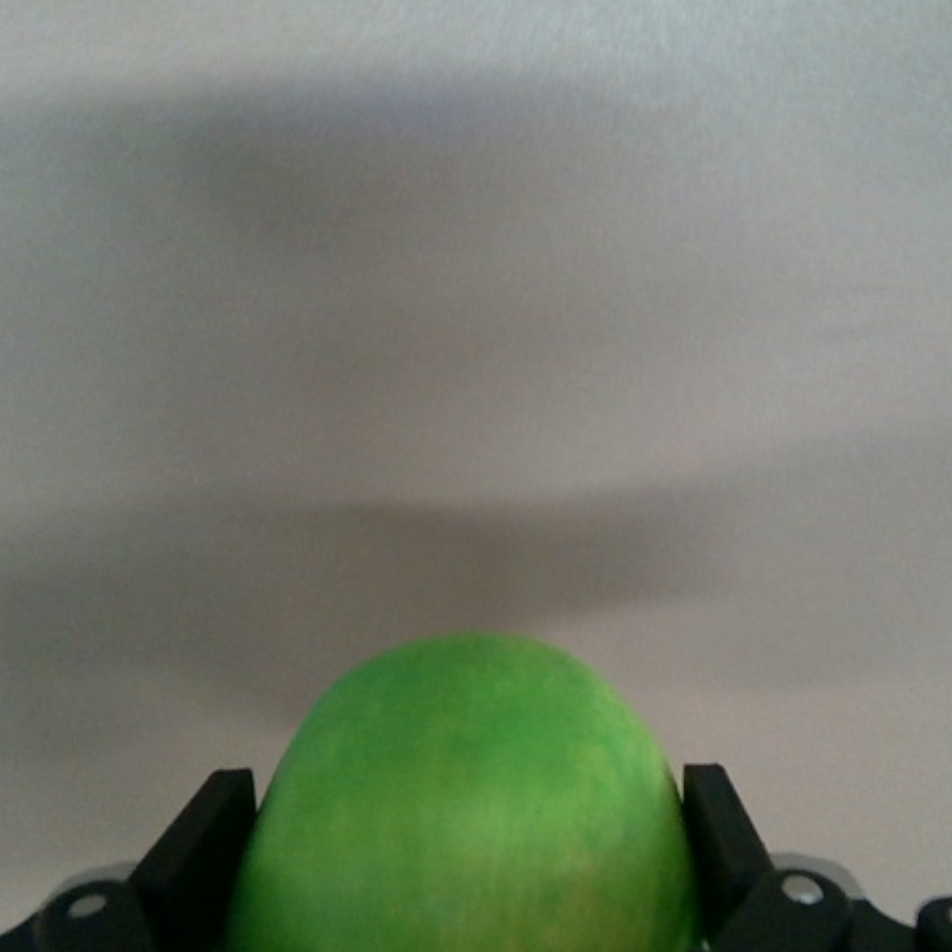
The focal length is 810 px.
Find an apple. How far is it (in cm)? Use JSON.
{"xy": [468, 829], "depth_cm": 11.3}
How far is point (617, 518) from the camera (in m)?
0.222
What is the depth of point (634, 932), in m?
0.112
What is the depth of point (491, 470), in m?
0.213
